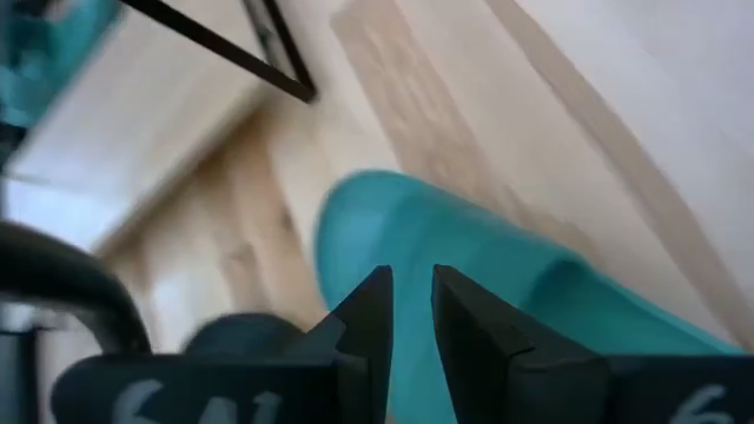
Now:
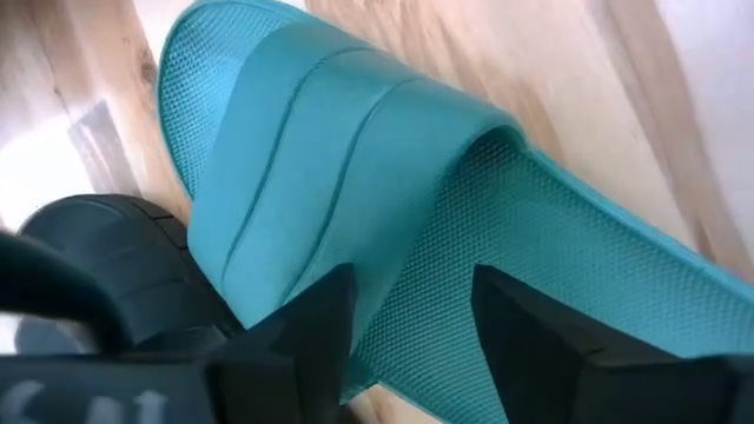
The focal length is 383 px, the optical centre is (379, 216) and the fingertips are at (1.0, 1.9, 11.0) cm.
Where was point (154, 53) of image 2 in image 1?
[298, 210]
